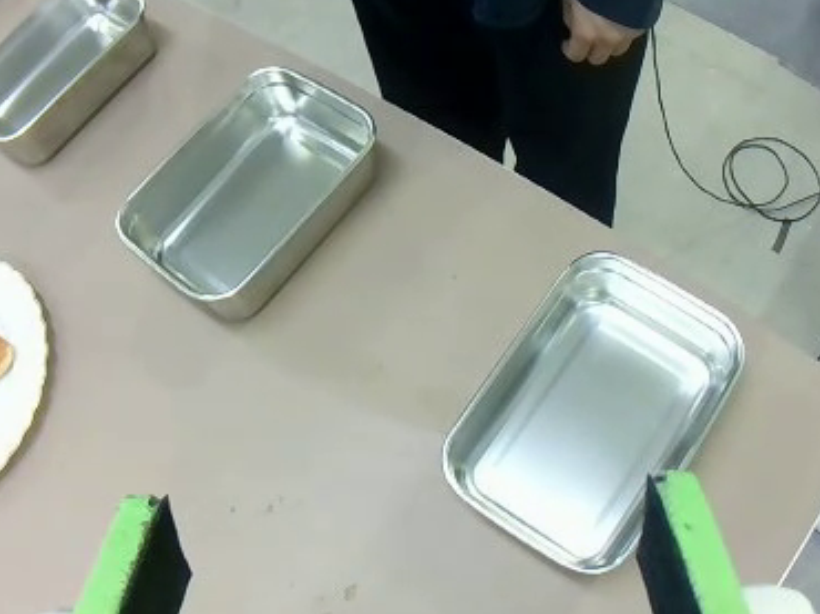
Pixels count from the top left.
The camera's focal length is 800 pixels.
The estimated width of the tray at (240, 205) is one hundred eighty-nine millimetres.
